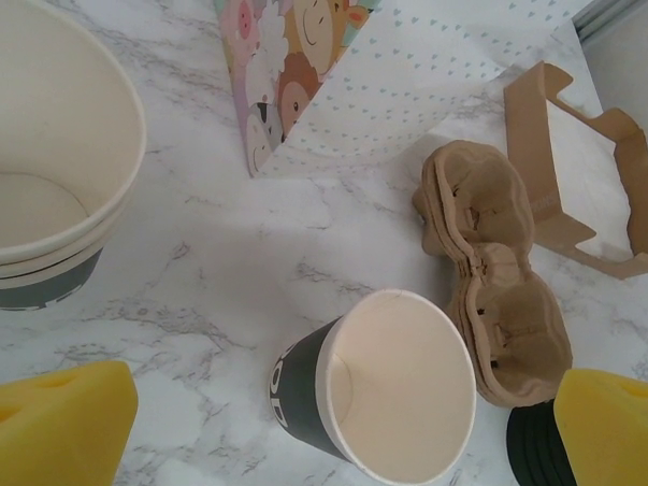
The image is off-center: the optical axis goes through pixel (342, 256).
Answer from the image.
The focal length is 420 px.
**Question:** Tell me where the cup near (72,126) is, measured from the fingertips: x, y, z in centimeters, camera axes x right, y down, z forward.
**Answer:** (-11.0, -8.2, 7.3)

